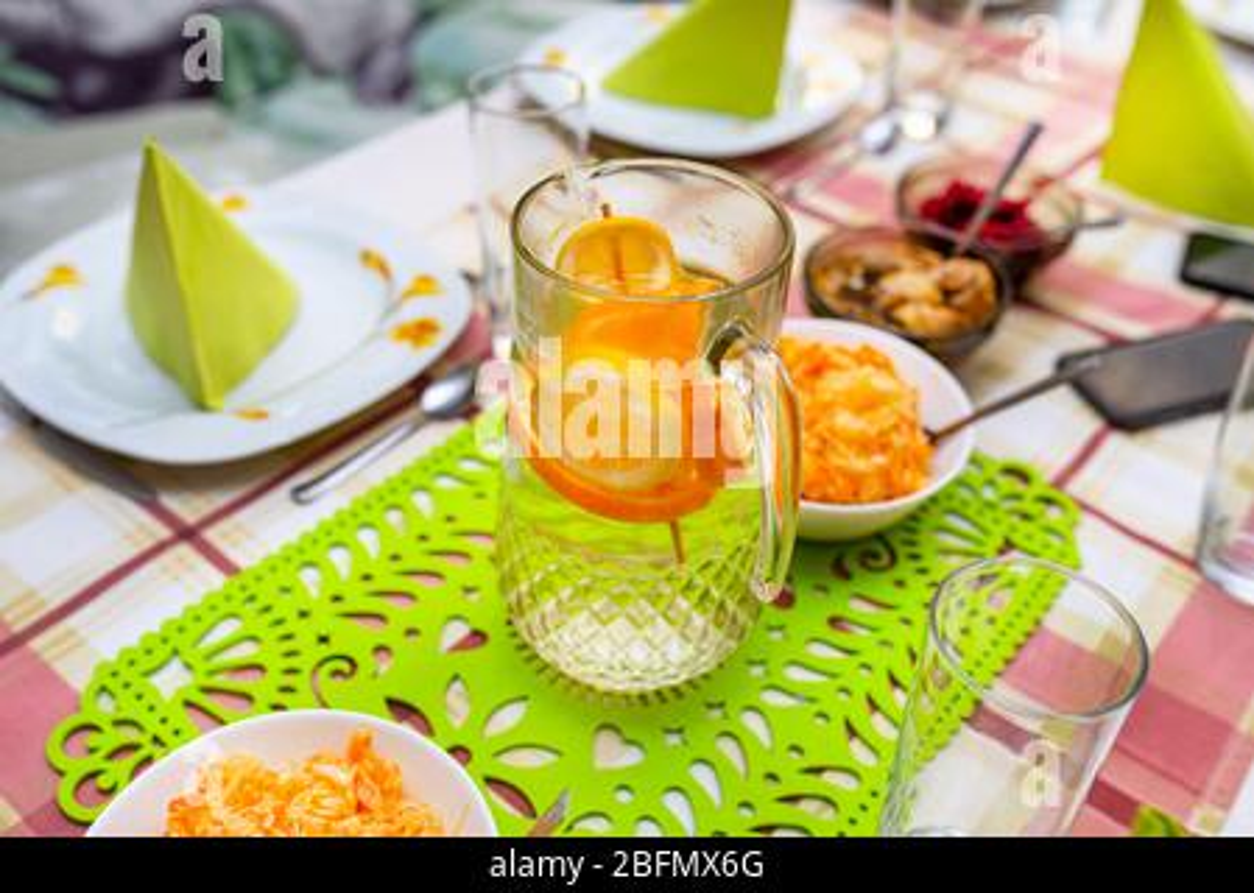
Q1. Can I get the width of the glass pitcher?
A1. 10 centimetres

Q2. Quick one: is the clear glass tumbler at (518, 160) under 10 centimetres wide? (yes/no)
A2. Yes

Q3. How long would the glass pitcher be if I held it up to a ruler?
A3. 20 centimetres

Q4. From where the camera stands, is the clear glass tumbler at (518, 160) or the glass pitcher closer?
A4. The glass pitcher

